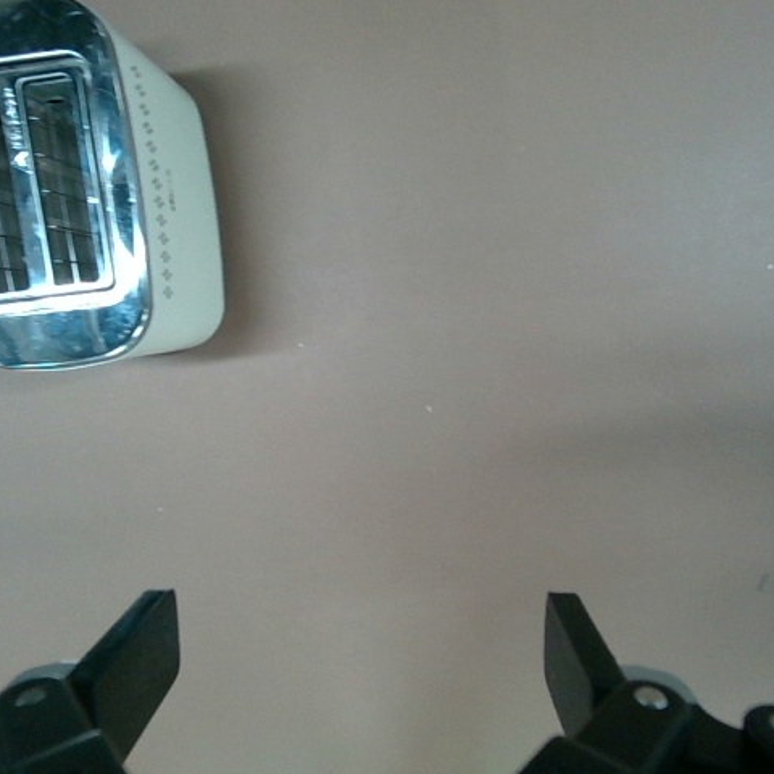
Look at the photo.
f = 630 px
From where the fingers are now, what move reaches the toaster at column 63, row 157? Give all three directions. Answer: Left: 24.0 cm, up: 21.1 cm, forward: 31.6 cm.
